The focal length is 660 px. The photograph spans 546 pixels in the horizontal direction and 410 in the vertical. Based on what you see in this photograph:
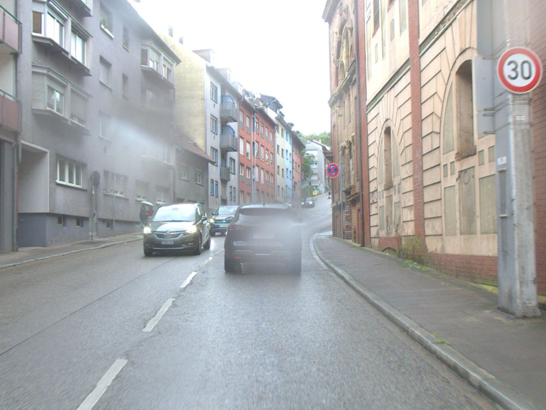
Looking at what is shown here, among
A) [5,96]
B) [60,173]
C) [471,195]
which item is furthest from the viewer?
[60,173]

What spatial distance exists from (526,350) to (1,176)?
20.5m

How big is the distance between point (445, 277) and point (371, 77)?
1068 cm

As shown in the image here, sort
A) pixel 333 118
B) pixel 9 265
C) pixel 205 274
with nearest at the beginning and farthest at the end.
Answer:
pixel 205 274
pixel 9 265
pixel 333 118

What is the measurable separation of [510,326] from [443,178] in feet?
20.5

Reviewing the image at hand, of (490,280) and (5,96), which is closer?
(490,280)

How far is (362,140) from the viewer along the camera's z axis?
2372 cm

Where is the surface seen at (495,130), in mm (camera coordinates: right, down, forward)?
(3094, -983, 9331)

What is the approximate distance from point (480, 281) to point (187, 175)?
134 ft

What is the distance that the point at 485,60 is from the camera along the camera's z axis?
927 centimetres

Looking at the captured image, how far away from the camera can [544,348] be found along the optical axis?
22.3ft

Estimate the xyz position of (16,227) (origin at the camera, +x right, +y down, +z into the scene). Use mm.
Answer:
(-9282, 774, 23757)

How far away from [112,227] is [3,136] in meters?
13.5

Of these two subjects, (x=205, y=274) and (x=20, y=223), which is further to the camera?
(x=20, y=223)

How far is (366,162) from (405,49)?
639 centimetres

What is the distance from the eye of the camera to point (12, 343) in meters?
7.56

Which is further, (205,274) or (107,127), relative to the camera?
(107,127)

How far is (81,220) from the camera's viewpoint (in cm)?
3162

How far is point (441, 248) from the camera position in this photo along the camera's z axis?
14570mm

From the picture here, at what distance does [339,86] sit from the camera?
2979cm

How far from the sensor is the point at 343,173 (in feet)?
93.4

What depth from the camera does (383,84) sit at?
1983 cm

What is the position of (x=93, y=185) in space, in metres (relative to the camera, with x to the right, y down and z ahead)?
(-8.84, -0.90, 32.40)
